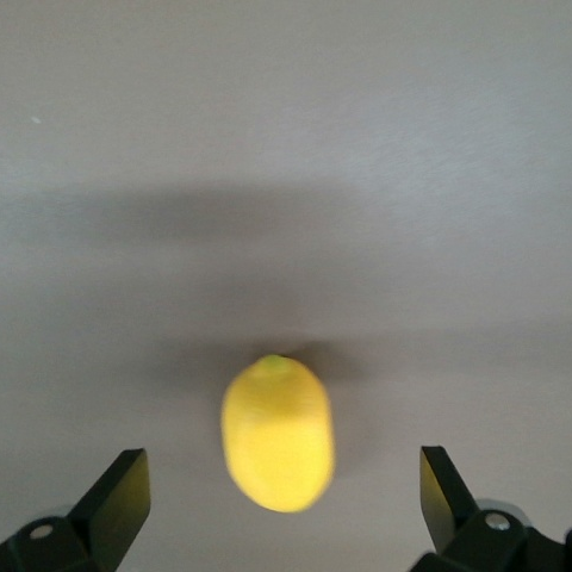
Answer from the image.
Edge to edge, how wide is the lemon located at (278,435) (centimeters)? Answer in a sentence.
The breadth of the lemon located at (278,435) is about 6 centimeters.

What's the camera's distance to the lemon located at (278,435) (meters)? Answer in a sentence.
Looking through the camera, the lemon located at (278,435) is about 0.23 meters away.

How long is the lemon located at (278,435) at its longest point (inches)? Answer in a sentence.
In real life, the lemon located at (278,435) is about 3 inches long.

